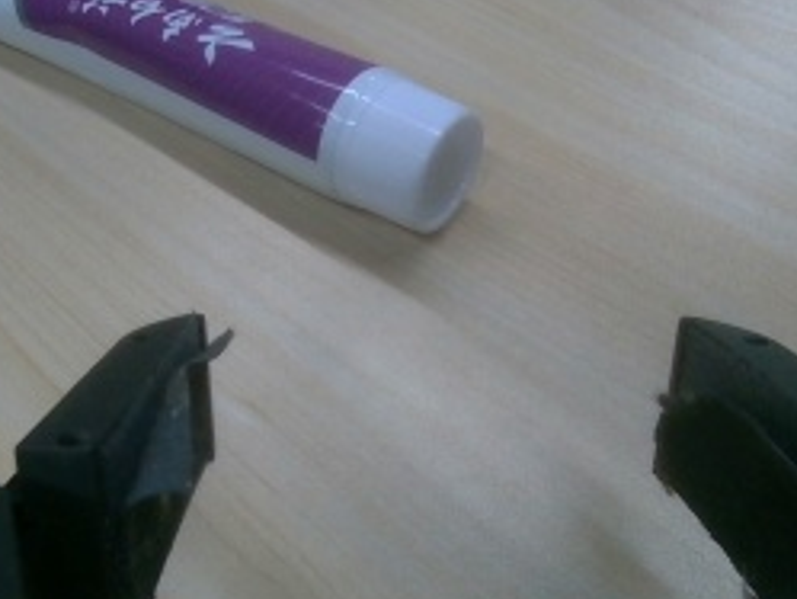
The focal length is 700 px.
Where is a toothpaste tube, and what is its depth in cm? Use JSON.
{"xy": [315, 110], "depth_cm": 13.9}
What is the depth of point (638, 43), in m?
0.185
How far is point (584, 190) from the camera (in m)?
0.161
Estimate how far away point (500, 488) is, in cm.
12.7
